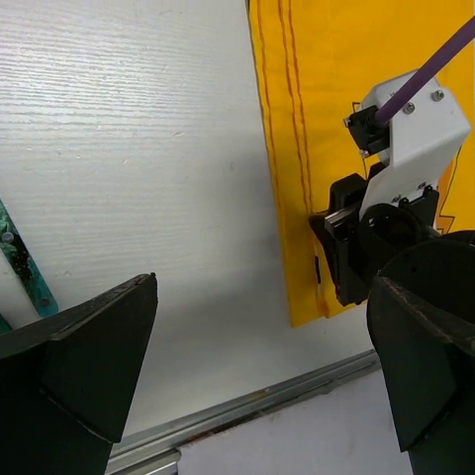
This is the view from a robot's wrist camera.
the cloth located at (362, 59) left or right of hand = Right
fingertip plane to the cloth located at (362, 59) = 28.6 centimetres
